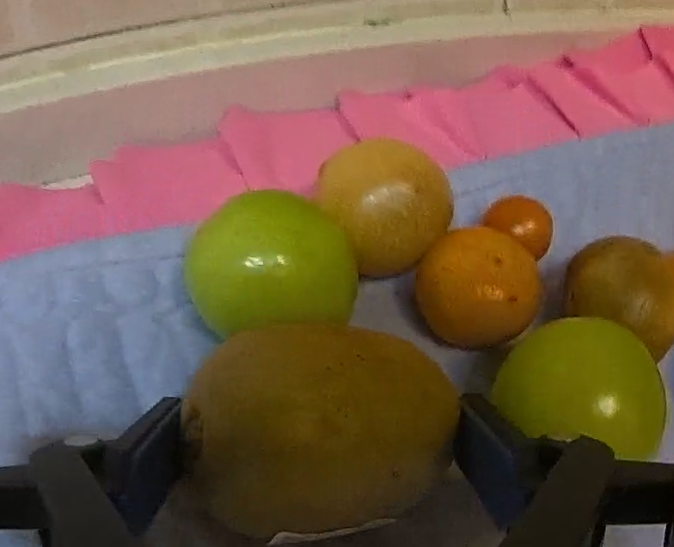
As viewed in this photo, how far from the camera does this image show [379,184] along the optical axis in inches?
7.35

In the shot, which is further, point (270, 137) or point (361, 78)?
point (361, 78)

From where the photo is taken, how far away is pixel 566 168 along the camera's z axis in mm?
247

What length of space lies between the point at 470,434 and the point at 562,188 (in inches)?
5.74

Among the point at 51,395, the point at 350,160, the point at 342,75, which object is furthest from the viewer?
the point at 342,75

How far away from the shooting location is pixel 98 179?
0.692 feet

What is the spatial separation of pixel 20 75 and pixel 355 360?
18.2 cm

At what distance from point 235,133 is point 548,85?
148 millimetres

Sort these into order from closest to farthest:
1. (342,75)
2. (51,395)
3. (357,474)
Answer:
(357,474) < (51,395) < (342,75)

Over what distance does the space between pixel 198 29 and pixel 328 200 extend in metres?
0.107

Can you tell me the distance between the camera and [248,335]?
136 mm

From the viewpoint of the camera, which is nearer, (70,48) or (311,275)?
(311,275)

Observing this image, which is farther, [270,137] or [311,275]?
[270,137]

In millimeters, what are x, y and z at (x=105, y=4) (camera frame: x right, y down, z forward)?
(-88, -101, 216)

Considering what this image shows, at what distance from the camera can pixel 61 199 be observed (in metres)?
0.205

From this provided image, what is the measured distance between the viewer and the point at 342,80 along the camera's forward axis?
0.271 m

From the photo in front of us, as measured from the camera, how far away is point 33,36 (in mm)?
212

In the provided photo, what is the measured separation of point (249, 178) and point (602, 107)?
6.82 inches

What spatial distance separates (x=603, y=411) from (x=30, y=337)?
0.486ft

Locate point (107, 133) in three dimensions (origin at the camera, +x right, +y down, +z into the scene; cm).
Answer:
(-9.2, -5.6, 24.1)

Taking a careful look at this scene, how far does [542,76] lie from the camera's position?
282mm

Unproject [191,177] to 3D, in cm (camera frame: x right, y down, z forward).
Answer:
(-5.1, -3.4, 22.0)

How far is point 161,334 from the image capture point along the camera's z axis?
0.567 ft
